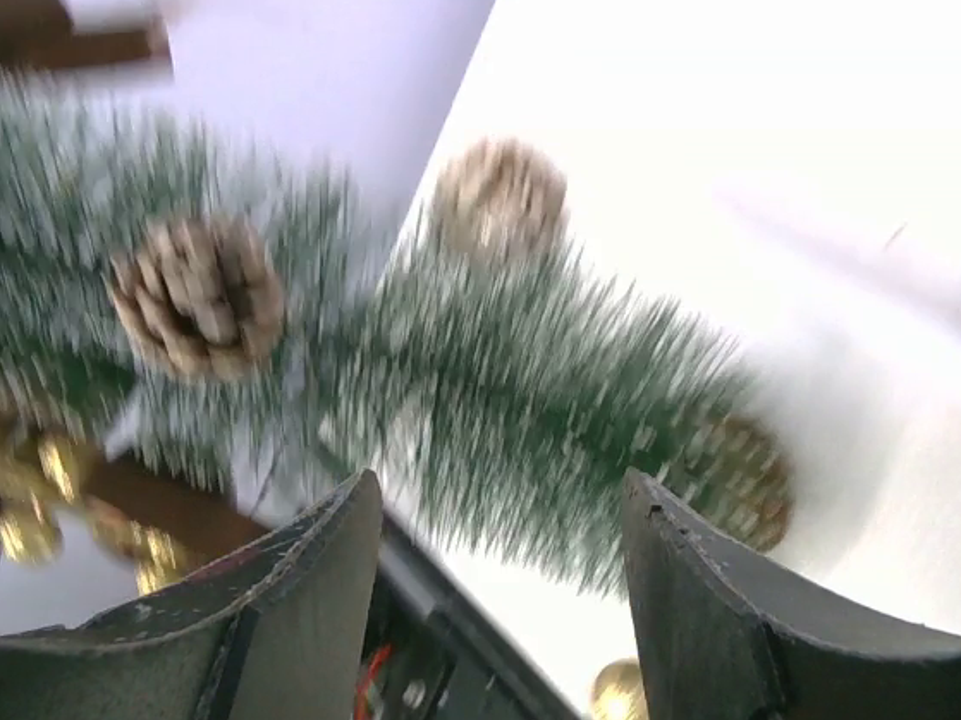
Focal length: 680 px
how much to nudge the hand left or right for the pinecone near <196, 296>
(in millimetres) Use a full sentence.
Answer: The arm's lateral step to align the jaws with the pinecone near <196, 296> is 69mm left.
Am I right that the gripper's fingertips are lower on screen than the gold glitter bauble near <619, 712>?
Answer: No.
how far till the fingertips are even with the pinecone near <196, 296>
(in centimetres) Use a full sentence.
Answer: In the gripper's forward direction, the gap from the tips to the pinecone near <196, 296> measures 3.4cm.
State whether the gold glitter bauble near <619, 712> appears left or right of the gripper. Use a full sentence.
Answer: To reach the gold glitter bauble near <619, 712>, the hand has to go right.
